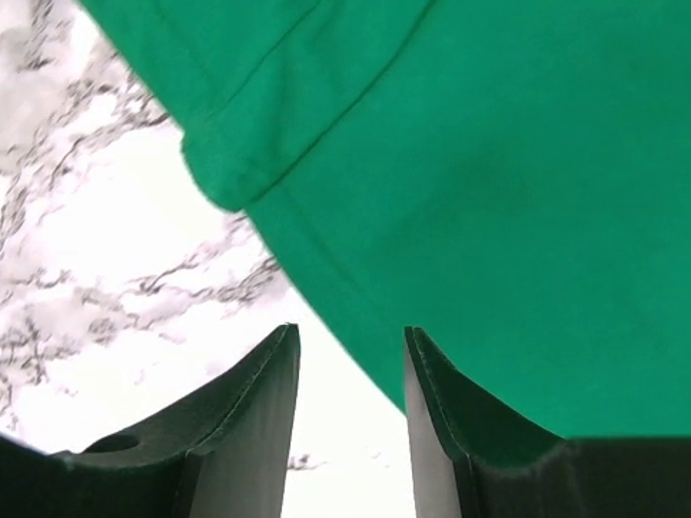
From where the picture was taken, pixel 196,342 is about 24.2 cm away.
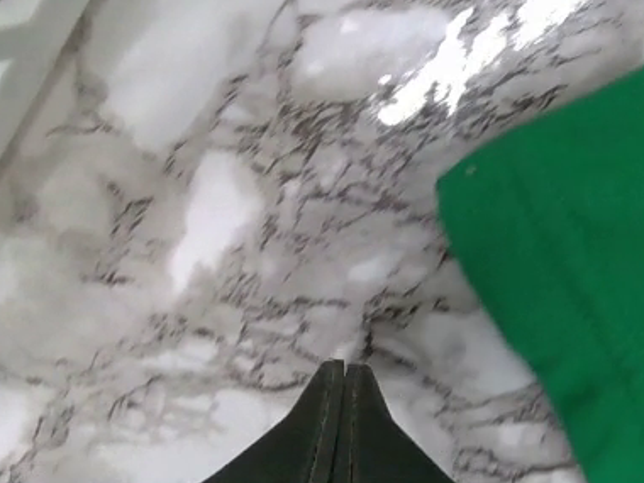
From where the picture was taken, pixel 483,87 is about 12.4 cm away.
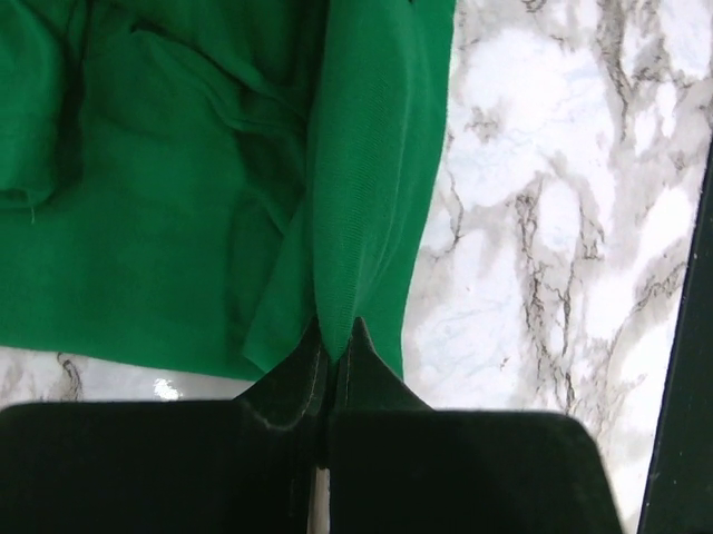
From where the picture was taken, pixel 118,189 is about 14.8 cm away.
